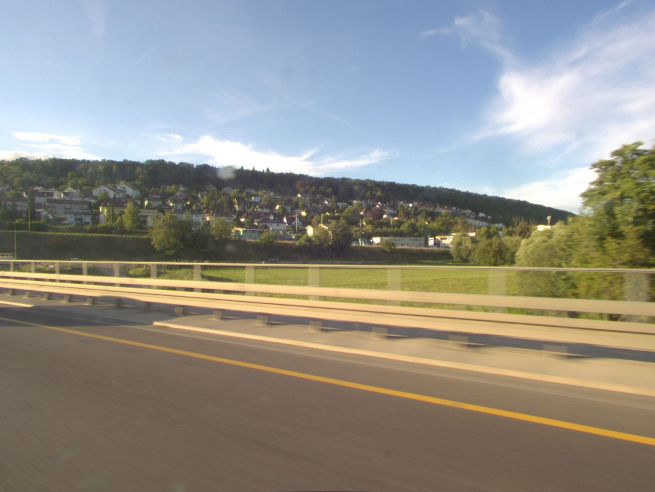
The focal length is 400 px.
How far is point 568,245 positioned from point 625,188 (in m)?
6.83

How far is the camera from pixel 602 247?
1399 inches

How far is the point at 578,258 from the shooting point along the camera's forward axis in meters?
34.4

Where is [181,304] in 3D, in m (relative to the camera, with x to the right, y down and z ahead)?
(-3.42, 1.30, 9.33)

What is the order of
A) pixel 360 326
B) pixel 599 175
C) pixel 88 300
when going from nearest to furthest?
pixel 360 326 < pixel 88 300 < pixel 599 175

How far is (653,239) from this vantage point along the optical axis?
3441 centimetres

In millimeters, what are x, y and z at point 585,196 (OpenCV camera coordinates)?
(24568, -4554, 38723)

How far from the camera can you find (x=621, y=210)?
108ft

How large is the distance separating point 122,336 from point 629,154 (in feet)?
142

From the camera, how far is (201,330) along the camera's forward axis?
322 inches

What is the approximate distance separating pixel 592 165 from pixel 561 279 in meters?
11.3

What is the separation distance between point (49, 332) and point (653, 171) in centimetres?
4321

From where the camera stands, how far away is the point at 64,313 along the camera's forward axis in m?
10.8

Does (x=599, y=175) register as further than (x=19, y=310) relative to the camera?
Yes

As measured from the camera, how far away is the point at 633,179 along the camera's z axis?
3753 cm

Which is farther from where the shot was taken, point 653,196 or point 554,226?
point 554,226

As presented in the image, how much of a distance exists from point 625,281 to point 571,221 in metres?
8.61

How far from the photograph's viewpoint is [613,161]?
3762 cm

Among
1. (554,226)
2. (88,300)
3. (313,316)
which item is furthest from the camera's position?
(554,226)

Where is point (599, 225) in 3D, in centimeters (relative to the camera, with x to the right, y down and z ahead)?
(2279, -161, 3399)

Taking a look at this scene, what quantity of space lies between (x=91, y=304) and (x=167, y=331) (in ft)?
16.8

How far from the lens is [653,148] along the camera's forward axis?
3944 cm

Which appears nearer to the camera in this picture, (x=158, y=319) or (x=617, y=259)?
(x=158, y=319)
